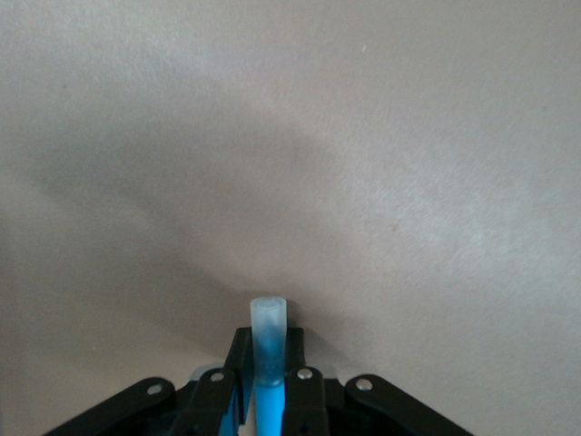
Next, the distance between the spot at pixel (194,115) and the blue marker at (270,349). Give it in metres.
0.099 m.

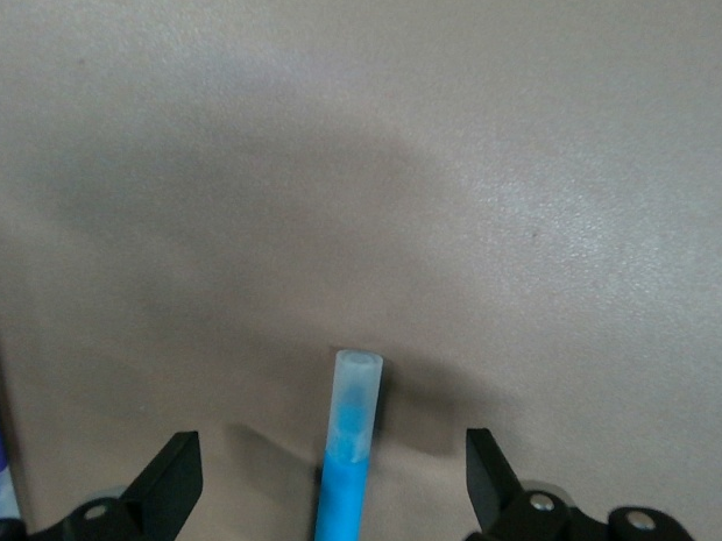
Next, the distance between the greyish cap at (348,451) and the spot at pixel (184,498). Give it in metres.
0.051 m.

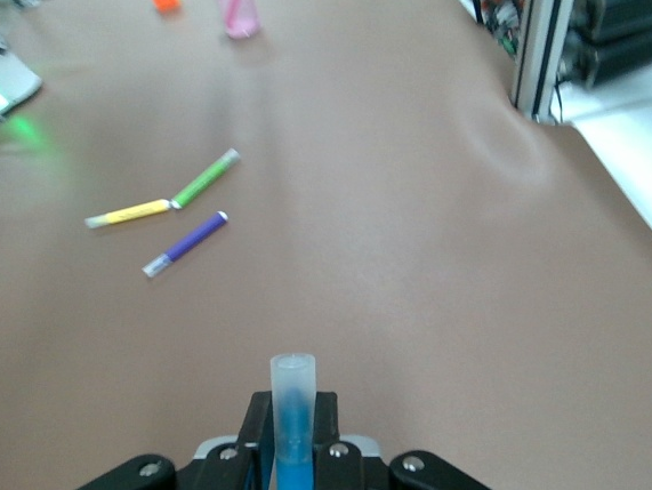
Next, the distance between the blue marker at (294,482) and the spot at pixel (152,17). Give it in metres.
1.301 m.

